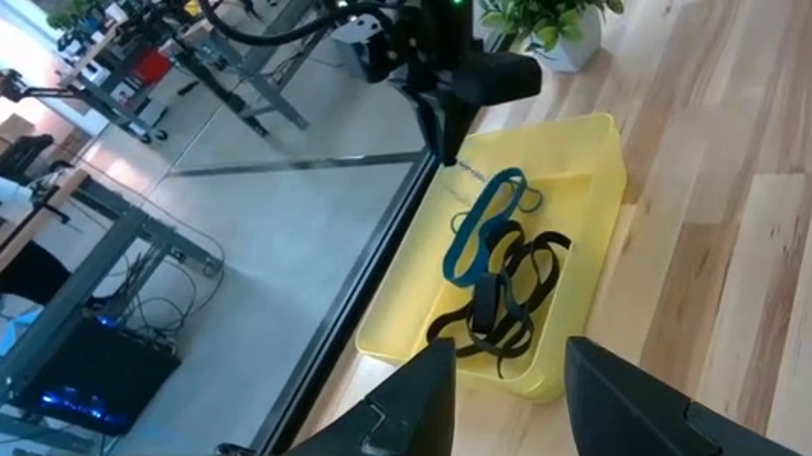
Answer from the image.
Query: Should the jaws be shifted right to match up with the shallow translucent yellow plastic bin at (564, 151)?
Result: Yes
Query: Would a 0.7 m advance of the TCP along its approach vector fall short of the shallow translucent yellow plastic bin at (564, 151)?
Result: No
